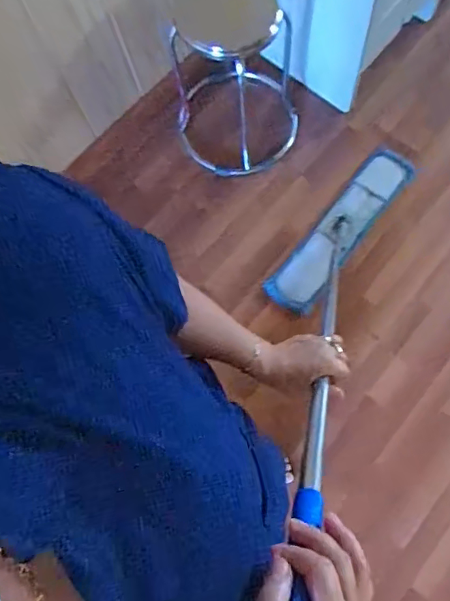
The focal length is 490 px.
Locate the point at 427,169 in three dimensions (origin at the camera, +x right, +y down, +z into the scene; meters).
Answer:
(0.616, -0.394, 1.469)

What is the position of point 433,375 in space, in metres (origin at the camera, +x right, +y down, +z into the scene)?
(0.579, 0.208, 1.290)

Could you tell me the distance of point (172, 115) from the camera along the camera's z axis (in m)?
1.512

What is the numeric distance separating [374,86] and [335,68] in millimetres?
168

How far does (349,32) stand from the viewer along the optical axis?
139.5 cm

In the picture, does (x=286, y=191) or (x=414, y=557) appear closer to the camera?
(x=414, y=557)

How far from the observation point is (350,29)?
4.534ft

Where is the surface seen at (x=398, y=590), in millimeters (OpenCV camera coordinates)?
(443, 746, 1149)

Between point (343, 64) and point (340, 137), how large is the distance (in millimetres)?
197

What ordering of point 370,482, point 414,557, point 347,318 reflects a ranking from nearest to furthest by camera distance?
point 414,557 → point 370,482 → point 347,318

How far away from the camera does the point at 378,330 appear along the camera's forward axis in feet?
4.575

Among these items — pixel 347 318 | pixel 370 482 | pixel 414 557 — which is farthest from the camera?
pixel 347 318

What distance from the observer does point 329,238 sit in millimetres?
1397

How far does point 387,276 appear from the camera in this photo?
1430 millimetres

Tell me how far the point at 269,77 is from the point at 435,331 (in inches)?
36.38

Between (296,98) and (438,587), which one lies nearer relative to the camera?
(438,587)

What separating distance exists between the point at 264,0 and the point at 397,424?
1.192 metres

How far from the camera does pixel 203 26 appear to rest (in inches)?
58.30

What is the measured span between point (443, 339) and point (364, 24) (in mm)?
878

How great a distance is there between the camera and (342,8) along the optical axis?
1326 millimetres

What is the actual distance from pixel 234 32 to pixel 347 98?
39.5 cm

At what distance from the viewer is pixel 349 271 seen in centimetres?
147.7
